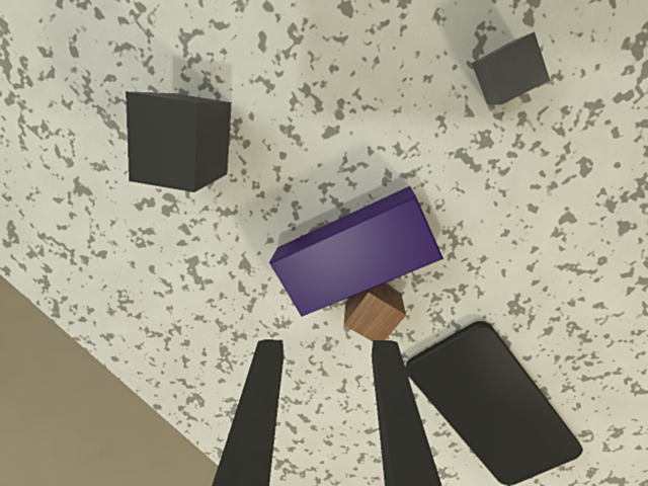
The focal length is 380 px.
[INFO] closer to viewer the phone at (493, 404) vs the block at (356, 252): The block
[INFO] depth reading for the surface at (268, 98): 25.4 cm
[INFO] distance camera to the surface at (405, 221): 24.2 cm
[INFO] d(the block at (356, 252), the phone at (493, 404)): 18.1 cm
